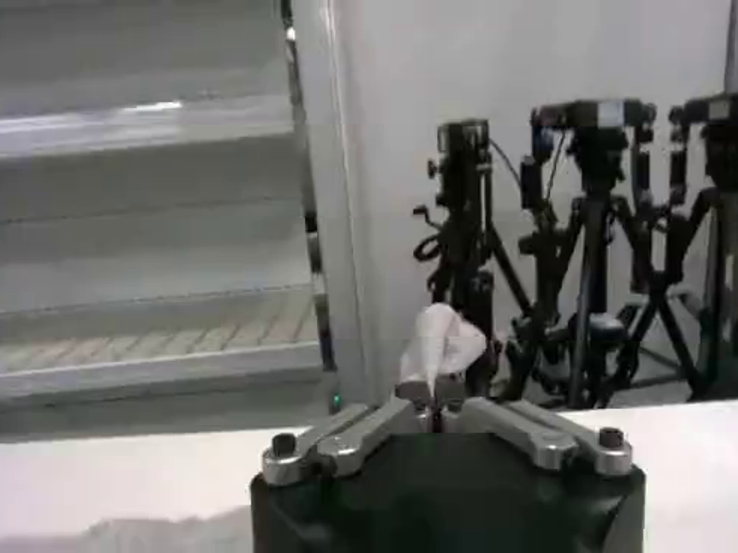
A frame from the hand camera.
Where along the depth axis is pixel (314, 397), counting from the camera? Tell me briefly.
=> The distance from the camera to pixel (314, 397) is 1171mm.
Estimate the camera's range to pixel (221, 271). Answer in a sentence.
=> The distance between the camera and pixel (221, 271) comes out to 1182mm.
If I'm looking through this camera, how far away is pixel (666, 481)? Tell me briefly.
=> The distance from the camera to pixel (666, 481) is 306mm.
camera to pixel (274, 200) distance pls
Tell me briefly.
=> From the lens, pixel (274, 200) is about 1142mm away.
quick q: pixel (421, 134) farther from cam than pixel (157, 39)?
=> yes
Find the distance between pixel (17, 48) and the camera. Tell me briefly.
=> The camera is separated from pixel (17, 48) by 1138mm.
